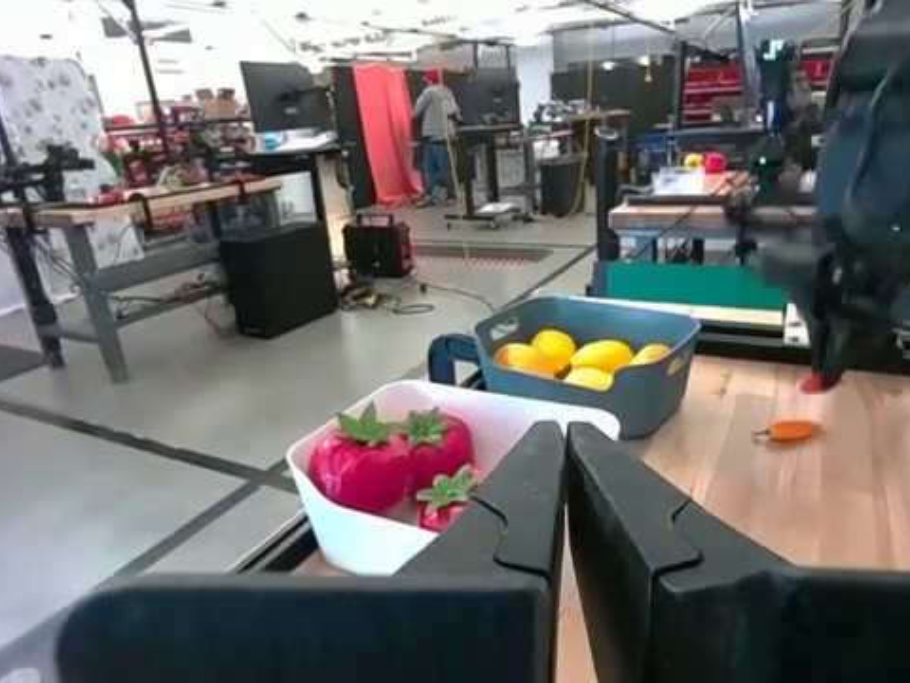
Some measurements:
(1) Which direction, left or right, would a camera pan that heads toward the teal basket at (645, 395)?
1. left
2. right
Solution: 2.
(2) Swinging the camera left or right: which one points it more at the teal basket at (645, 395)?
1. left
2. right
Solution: 2.
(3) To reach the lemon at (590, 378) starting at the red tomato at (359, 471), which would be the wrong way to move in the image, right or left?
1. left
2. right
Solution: 1.
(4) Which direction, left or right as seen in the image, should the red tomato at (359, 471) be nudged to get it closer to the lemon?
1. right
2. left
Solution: 1.
